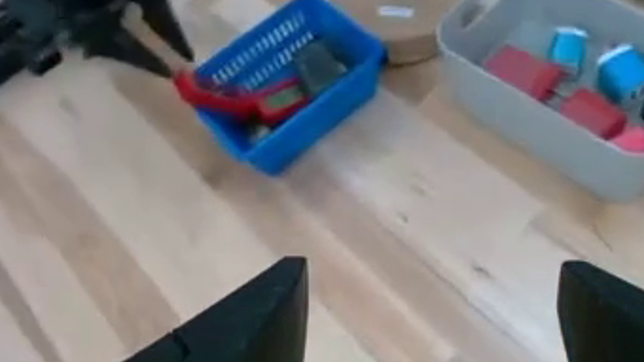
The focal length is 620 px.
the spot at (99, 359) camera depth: 501 mm
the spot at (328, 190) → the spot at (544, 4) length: 256 mm
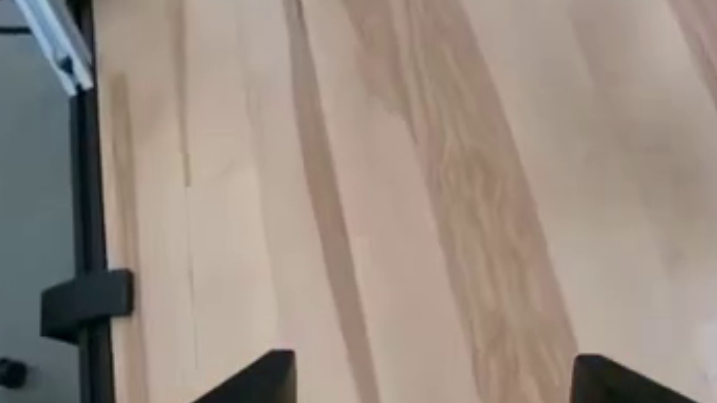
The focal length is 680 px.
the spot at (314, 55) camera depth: 387 mm
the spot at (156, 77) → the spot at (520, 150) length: 231 mm
